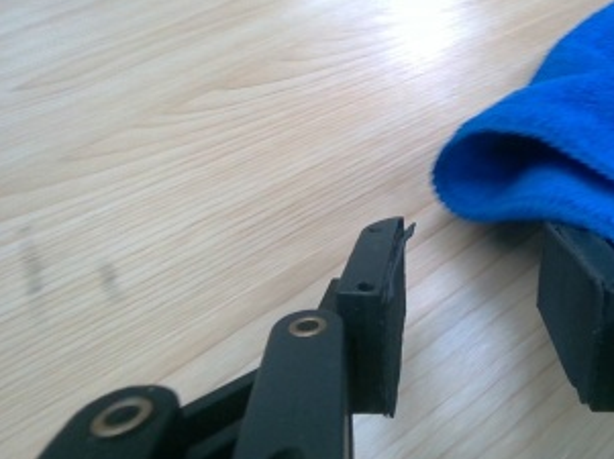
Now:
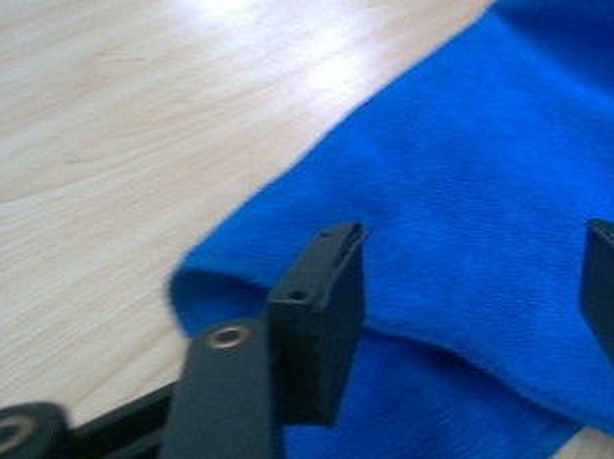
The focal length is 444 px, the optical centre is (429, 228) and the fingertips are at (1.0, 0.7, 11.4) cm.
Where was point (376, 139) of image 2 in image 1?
[612, 52]
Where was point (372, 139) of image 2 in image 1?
[607, 52]
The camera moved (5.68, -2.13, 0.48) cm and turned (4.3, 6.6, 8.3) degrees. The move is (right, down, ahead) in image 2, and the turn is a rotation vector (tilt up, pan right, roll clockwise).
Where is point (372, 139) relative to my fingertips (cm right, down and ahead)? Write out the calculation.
Same point in image 1: (607, 52)
Lens distortion: small
With the camera's turn undone = (607, 52) rotated by (-4.3, -6.6, -8.3) degrees = (523, 76)
Shift in x = 523 - 372 = 151 px
Pixels from centre = 523 - 429 = 94 px
Depth = (focal length × move right - pixels from centre × move ahead) / shift = (444 × 5.68 - 94 × 0.48) / 151 = (2521.92 - 45.12) / 151 = 2476.8 / 151 = 16.4 cm
Right of the camera = (x - centre x) × depth / focal length = (372 - 429) × 16.4 / 444 = -2.1 cm
Down from the camera = (y - centre y) × depth / focal length = (139 - 228) × 16.4 / 444 = -3.3 cm
From the fingertips = (right, down, depth) - fingertips = (-2.1, -3.3, 16.4) - (1.0, 0.7, 11.4) = (-3.1, -4.0, 5.0) cm
Between the fingers? no
